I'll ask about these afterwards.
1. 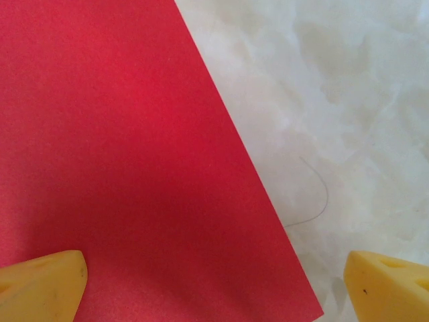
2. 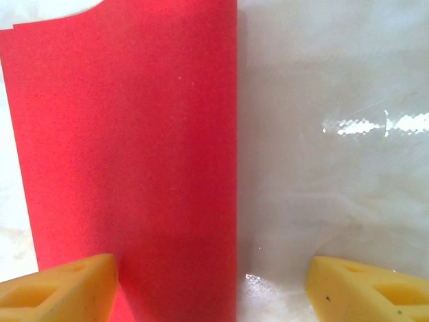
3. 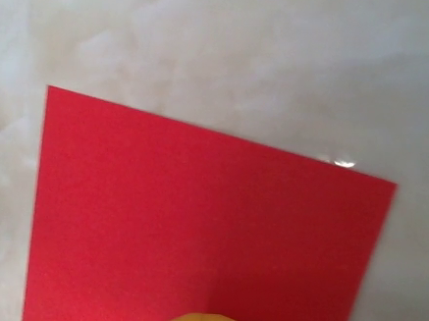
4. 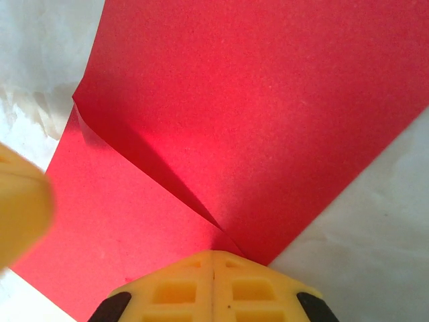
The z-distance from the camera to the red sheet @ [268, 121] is 7.0 cm.
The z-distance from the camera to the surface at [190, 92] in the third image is 9.2 cm.
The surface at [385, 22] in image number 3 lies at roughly 7.4 cm from the camera.
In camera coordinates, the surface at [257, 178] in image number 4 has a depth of 7.5 cm.
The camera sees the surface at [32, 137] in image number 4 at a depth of 13.3 cm.
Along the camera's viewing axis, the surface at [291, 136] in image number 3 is 8.3 cm out.
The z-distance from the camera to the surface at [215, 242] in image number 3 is 9.1 cm.
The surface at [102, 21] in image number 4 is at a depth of 9.0 cm.
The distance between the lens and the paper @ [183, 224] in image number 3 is 9.4 cm.
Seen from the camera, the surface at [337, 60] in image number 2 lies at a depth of 7.4 cm.
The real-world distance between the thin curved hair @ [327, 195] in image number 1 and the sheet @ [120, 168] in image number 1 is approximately 8.3 cm.
